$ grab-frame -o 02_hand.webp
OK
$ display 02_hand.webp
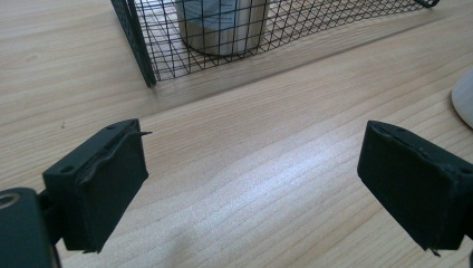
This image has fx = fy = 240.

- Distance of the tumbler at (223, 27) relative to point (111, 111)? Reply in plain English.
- Roughly 11.3 cm.
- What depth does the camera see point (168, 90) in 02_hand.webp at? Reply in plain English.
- Roughly 20.4 cm.
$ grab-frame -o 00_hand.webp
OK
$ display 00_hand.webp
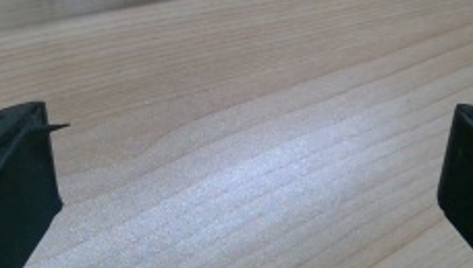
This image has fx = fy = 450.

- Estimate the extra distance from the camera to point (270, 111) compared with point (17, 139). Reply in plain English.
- Just about 9.8 cm.
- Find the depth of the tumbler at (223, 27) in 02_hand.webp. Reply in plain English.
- It's about 20.2 cm away.
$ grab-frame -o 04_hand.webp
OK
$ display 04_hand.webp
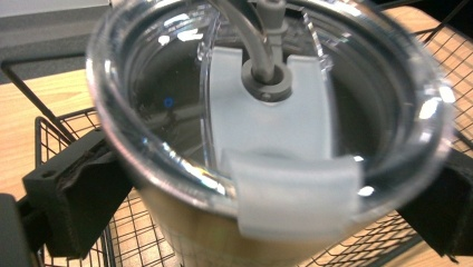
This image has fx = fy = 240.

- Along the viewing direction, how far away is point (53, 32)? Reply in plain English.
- Point (53, 32) sits about 130.2 cm away.
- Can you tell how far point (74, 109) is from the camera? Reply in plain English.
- About 24.9 cm from the camera.
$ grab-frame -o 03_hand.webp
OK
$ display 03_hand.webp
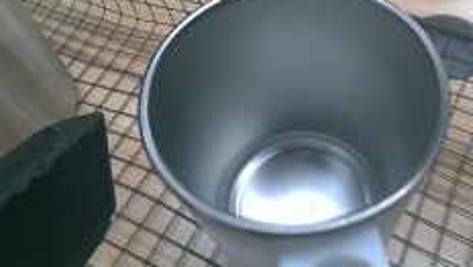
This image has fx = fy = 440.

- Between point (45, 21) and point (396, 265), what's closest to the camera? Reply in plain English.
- Point (396, 265).
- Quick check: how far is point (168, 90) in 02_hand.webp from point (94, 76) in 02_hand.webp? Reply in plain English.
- Straight line: 6.6 cm.
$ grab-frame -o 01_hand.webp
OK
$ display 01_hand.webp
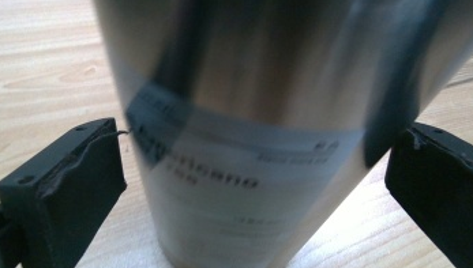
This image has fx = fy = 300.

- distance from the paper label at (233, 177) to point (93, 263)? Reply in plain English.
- Looks like 13.2 cm.
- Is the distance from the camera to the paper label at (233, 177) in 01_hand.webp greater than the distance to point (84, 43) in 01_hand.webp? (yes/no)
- no
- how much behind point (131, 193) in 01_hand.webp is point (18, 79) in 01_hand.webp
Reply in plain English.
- About 5.1 cm.
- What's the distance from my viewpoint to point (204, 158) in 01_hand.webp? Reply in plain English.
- Its depth is about 6.5 cm.
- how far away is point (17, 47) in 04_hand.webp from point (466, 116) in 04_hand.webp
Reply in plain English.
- About 171.5 cm, straight-line.
